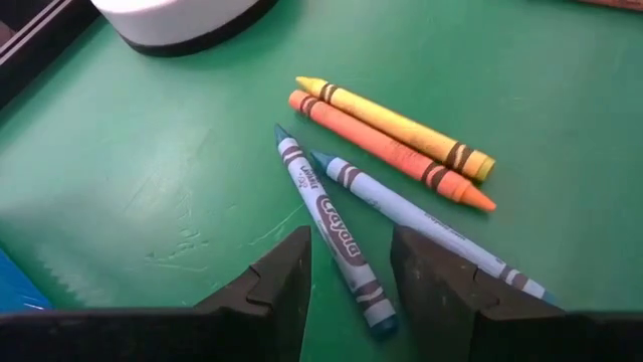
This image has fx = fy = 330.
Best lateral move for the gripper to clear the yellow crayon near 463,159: left.
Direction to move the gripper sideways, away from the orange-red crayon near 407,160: left.
